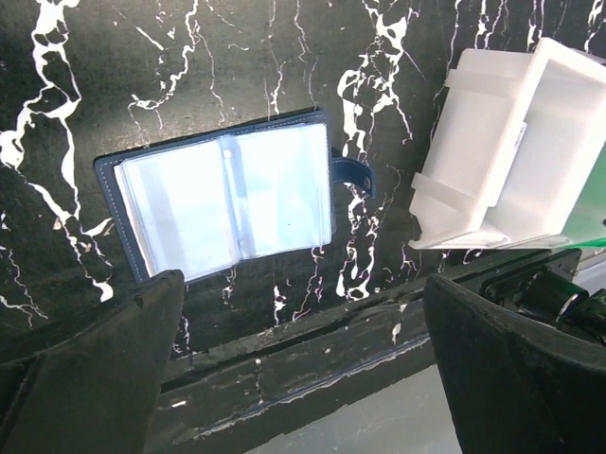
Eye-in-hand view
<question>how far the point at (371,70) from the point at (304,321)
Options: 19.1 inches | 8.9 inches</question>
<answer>8.9 inches</answer>
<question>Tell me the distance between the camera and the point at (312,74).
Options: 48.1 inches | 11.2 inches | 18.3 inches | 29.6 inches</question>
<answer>11.2 inches</answer>
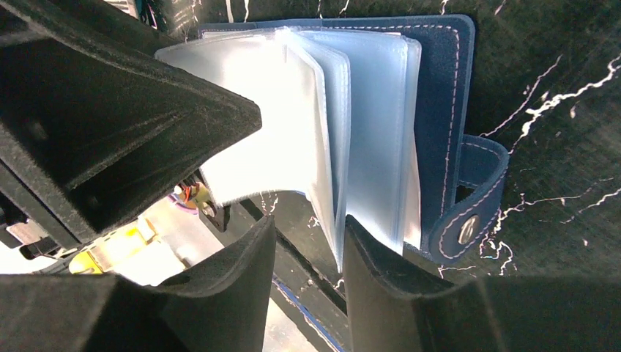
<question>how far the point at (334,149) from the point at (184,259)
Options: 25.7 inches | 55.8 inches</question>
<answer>25.7 inches</answer>
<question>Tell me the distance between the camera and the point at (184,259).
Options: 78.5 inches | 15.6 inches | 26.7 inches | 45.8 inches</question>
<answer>26.7 inches</answer>
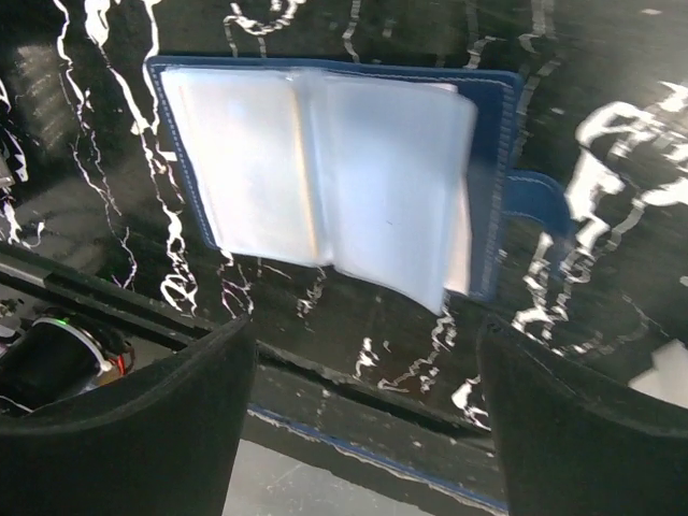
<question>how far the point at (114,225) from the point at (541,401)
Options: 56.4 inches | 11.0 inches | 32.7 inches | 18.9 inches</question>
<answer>11.0 inches</answer>
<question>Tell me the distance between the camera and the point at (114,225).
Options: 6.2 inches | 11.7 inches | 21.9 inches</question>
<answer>11.7 inches</answer>
